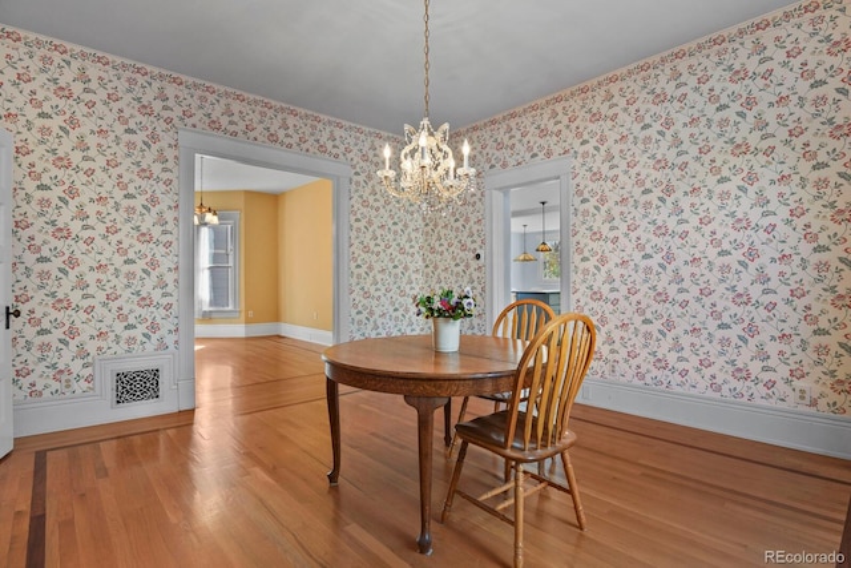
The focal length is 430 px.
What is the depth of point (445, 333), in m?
2.166
